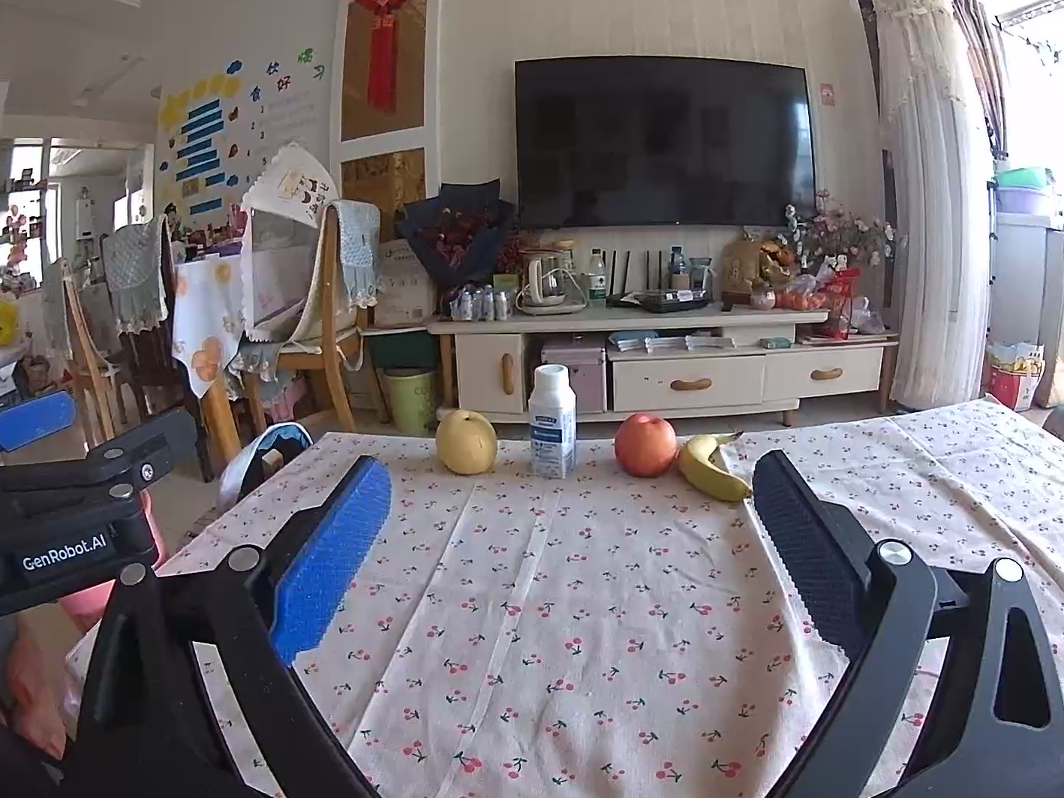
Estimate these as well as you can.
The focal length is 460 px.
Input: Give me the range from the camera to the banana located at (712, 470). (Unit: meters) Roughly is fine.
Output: approximately 0.48 meters
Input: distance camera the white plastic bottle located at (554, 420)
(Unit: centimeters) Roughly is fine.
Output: approximately 53 centimeters
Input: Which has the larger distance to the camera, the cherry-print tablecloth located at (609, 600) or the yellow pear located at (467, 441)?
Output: the yellow pear
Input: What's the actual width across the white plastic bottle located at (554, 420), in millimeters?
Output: approximately 56 millimeters
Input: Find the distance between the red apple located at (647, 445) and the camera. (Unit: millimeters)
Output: approximately 529 millimeters
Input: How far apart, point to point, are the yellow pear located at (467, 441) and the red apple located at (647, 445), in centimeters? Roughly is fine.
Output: approximately 22 centimeters
